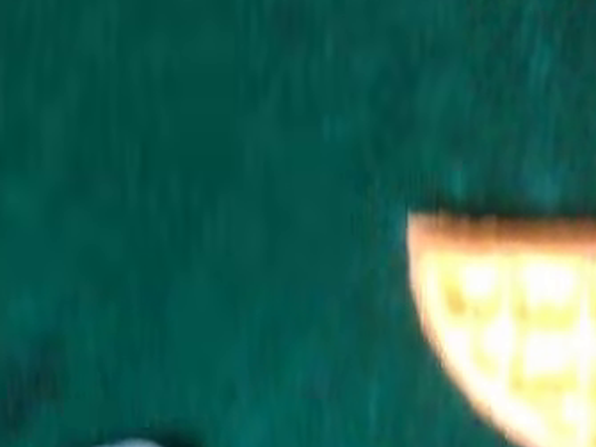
### In three-dimensional space, how far apart are the point at x=353, y=374 and the point at x=6, y=27?
17.3 cm

### Has the waffle wedge @ x=555, y=344 got more than 60 cm of space between it and the camera?
nope

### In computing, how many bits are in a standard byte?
Eight bits

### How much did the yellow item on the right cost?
The photo can't tell

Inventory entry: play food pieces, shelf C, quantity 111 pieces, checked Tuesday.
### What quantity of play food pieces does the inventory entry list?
111 pieces

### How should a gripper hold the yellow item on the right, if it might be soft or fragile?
Gently, with light pressure

### I'm wondering how far the waffle wedge @ x=555, y=344 is from the point at x=203, y=317.
12.0 cm

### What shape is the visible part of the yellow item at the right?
It looks like a wedge with a straight top edge and a curved left side.

### Based on this photo, what's the distance between the point at x=262, y=89 and the point at x=50, y=317?
11.5 cm

